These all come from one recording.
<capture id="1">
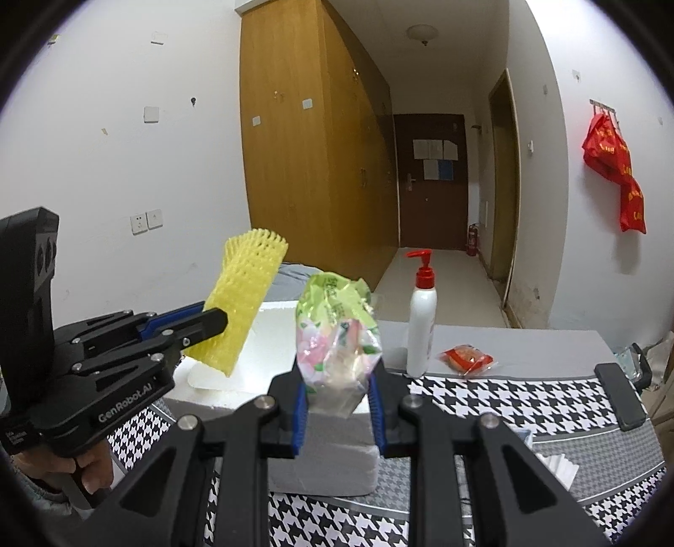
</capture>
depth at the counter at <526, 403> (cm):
28
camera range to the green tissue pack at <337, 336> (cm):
10
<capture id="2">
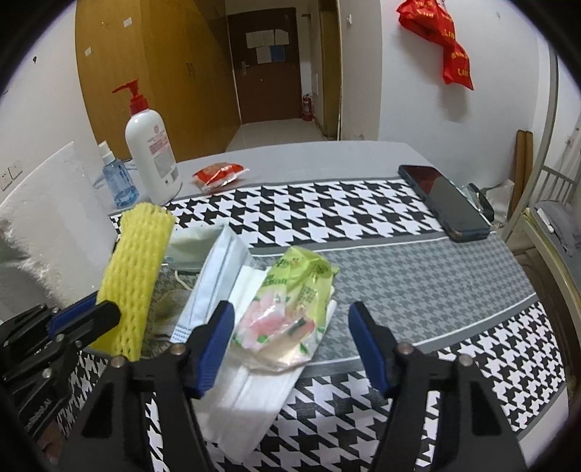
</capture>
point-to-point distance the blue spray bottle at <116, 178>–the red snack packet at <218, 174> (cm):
20
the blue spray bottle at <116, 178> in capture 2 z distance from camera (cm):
28
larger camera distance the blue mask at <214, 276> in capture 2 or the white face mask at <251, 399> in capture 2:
blue mask
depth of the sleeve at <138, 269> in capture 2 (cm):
12
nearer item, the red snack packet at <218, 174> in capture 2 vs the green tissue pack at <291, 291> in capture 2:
green tissue pack
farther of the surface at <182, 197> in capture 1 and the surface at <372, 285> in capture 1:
surface at <372, 285> in capture 1
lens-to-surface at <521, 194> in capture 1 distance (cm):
147
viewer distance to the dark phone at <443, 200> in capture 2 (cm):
24
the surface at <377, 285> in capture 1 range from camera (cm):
261
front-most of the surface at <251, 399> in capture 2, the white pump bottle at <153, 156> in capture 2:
surface at <251, 399> in capture 2
